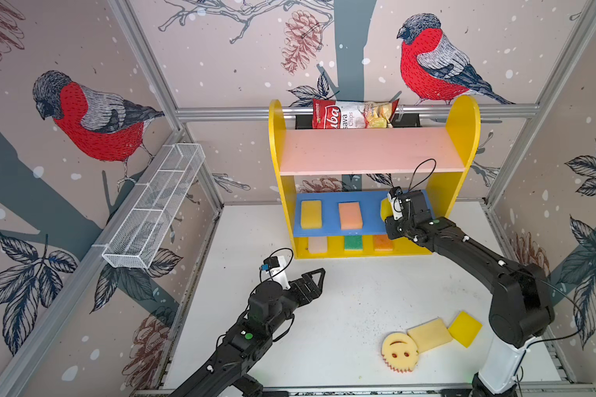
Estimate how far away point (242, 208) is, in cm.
125.1
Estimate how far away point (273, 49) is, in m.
0.83
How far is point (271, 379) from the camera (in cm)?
80.1
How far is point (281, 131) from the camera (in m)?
0.85
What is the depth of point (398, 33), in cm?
80.9
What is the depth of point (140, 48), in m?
0.78
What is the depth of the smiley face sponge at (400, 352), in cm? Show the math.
Real span ≈ 10.2 cm
Opposite edges: (387, 364), (413, 339)
Span in the image = √((413 - 387)² + (364 - 339)²) = 36 px
Focal length ≈ 290 px
Depth = focal length × real span / span in the image = 290 × 10.2 / 36 = 82.2 cm
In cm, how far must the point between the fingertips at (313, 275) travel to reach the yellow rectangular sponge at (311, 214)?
25.7
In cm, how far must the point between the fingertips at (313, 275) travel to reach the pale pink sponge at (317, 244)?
26.4
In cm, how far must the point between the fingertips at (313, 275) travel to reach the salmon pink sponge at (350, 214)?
27.1
